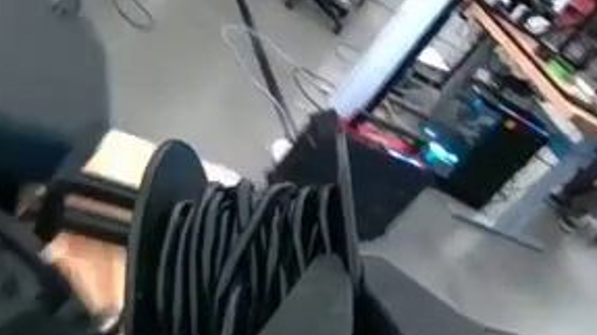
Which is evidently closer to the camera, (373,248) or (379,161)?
(379,161)

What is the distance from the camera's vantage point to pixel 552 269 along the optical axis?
343.2cm

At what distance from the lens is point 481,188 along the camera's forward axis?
11.136 ft

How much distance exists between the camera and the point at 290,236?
0.383 feet

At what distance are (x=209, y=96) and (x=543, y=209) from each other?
214.4cm

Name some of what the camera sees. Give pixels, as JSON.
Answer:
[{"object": "cords", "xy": [246, 292]}]

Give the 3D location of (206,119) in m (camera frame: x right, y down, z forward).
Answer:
(-0.365, -0.189, 2.653)

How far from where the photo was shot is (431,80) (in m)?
4.149

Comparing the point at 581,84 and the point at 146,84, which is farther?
the point at 581,84

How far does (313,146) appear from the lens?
2258 millimetres

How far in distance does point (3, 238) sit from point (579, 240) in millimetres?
4192

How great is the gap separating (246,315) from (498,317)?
280.9cm

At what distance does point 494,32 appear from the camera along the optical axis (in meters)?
3.349

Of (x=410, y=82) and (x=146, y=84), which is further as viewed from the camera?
(x=410, y=82)

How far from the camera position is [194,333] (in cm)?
11.1

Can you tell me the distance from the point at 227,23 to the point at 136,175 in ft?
9.287

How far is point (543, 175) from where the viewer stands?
3327 mm

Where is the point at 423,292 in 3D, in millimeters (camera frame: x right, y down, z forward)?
(16, 16, 86)
